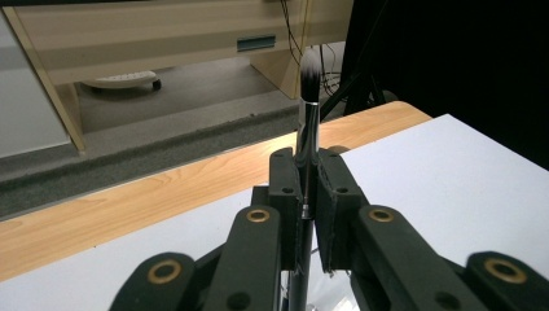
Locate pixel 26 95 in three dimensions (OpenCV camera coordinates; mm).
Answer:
(-904, -219, 1014)

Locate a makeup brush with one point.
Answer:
[306, 136]

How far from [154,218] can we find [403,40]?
1.35 m

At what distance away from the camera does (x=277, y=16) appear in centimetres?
139.4

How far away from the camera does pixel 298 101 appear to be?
175.1 centimetres

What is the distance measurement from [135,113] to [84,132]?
0.848ft

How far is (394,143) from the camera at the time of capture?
0.45 m

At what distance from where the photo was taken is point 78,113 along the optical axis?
142.2cm

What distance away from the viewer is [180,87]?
69.73 inches

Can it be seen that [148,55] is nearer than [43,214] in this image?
No

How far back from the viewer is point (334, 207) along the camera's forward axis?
0.08 metres

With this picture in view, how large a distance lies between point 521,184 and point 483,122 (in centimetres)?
83.7

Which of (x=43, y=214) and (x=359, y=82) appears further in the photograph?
(x=359, y=82)

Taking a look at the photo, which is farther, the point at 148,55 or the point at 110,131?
the point at 110,131

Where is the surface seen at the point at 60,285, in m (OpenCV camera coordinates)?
(-0.194, 0.118, 0.252)

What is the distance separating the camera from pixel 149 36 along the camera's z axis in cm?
115.0

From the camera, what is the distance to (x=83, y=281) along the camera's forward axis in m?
0.26

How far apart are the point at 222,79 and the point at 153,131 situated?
664mm
